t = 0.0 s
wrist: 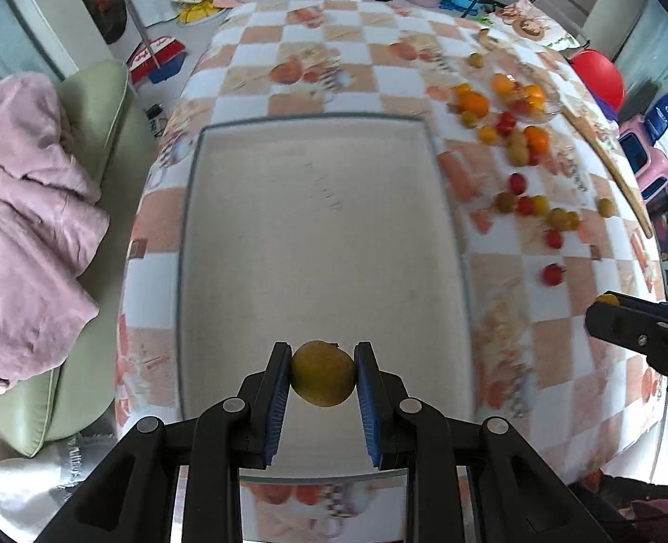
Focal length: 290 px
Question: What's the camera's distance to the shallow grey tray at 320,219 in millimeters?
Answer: Maybe 239 mm.

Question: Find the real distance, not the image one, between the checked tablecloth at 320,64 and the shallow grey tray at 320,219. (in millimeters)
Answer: That's roughly 234 mm.

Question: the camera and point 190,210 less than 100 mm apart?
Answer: Nope.

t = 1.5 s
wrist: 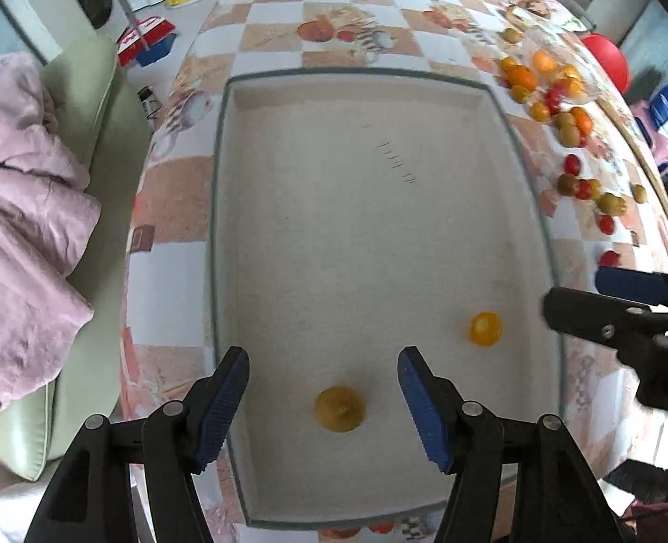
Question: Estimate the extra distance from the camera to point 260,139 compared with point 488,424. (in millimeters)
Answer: About 124 mm further away.

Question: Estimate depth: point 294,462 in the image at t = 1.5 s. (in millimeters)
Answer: About 149 mm from the camera.

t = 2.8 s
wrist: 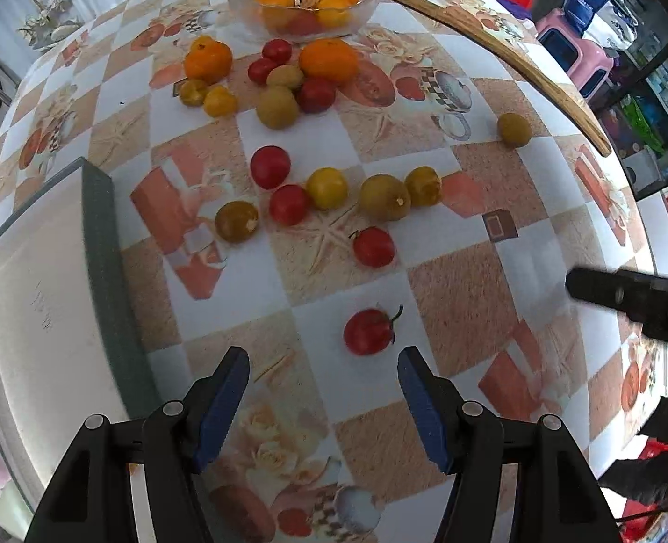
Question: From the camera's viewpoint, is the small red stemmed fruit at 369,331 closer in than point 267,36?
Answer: Yep.

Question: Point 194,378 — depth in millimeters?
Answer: It's 137 mm away.

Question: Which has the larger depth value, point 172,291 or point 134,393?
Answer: Point 172,291 is farther.

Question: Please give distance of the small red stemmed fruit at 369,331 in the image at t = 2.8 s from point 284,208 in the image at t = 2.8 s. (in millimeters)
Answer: Estimated: 72 mm.

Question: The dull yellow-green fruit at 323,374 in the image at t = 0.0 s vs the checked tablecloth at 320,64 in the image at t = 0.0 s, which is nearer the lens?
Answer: Going with the dull yellow-green fruit.

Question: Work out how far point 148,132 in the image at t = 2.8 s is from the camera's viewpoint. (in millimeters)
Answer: 160 mm, roughly.

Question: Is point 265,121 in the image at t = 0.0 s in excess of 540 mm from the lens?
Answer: Nope.

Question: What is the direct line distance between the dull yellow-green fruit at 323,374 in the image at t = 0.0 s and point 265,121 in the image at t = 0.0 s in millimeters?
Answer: Around 226 mm.

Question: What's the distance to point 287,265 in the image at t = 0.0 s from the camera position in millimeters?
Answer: Point 287,265 in the image at t = 0.0 s sits about 228 mm away.

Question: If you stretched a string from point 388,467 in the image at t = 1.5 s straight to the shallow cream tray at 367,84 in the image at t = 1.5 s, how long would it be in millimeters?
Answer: It comes to 270 mm.

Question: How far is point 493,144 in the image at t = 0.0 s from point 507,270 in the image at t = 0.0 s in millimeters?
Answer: 152 mm

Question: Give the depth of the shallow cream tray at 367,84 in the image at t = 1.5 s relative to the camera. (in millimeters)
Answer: It's 187 mm away.

